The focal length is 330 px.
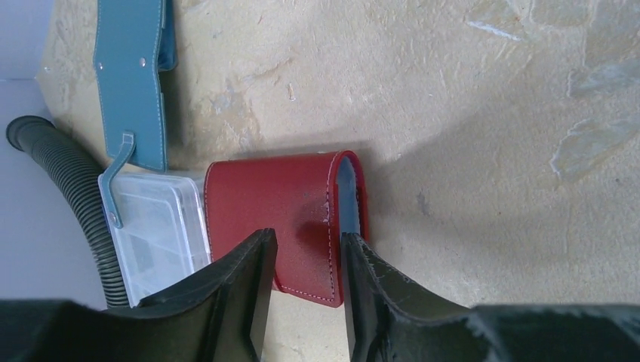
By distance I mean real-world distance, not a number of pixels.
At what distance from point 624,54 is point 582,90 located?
0.013 meters

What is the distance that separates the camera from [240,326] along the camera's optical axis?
0.086 meters

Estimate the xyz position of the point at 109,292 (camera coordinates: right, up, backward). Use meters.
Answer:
(-0.224, -0.115, -0.336)

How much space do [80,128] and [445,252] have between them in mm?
451

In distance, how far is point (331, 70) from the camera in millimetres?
161

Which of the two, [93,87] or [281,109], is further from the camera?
[93,87]

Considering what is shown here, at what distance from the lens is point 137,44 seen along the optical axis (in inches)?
9.18

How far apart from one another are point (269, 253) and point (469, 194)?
0.281ft

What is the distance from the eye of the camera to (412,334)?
44mm

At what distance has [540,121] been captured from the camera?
114 mm

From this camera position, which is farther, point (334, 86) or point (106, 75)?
point (106, 75)

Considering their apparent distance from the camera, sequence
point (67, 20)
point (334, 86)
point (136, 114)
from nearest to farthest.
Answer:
point (334, 86) → point (136, 114) → point (67, 20)

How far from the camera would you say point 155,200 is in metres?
0.218

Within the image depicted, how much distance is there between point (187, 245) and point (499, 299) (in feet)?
0.581

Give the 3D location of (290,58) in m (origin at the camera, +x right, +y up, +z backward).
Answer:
(-0.018, 0.067, -0.175)

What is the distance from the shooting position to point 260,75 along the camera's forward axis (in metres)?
0.192

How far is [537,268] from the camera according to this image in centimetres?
12.6
